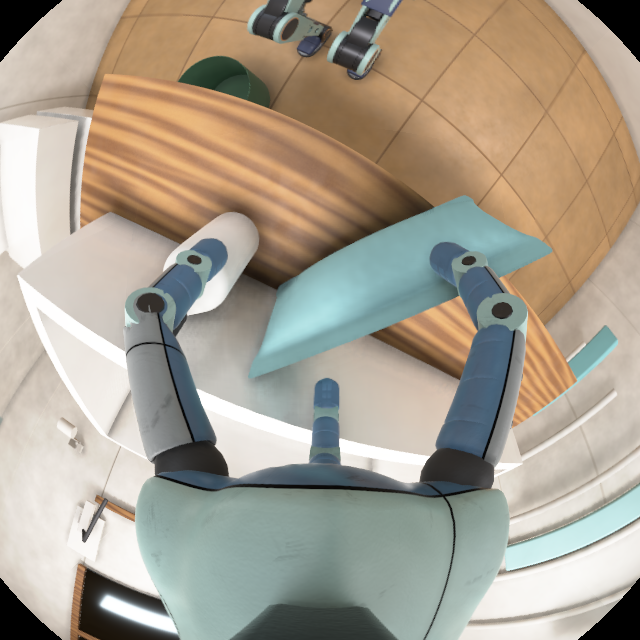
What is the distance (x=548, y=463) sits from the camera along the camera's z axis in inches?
30.92

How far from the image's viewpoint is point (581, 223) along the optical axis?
28.54 inches

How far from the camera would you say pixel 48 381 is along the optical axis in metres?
0.874

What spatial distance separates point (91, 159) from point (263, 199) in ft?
0.808

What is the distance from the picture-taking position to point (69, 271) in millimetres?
139

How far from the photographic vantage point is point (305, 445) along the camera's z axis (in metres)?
0.614

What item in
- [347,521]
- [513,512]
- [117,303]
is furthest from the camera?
[513,512]

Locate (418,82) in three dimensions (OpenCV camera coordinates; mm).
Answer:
(354, -853, 544)

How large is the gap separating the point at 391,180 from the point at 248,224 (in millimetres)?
138

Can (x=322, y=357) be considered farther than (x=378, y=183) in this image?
Yes

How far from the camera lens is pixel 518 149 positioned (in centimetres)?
61.9

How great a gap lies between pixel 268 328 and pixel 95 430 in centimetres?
164.8

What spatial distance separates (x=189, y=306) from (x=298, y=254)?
0.178 m

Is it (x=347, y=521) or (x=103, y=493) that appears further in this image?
(x=103, y=493)

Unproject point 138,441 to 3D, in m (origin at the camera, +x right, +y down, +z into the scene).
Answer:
(-0.398, 0.266, 0.394)

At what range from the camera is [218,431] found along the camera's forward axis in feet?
1.710

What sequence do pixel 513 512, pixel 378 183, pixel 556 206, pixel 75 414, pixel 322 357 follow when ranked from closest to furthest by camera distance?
pixel 378 183
pixel 322 357
pixel 556 206
pixel 513 512
pixel 75 414

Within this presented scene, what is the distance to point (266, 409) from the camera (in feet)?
0.567

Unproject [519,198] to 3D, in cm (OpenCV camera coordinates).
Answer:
(89.0, -54.2, 75.6)

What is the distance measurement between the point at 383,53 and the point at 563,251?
1.306 metres

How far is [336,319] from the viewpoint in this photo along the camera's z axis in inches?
6.27

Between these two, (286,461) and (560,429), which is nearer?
(286,461)

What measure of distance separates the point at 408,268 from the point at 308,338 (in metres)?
0.079
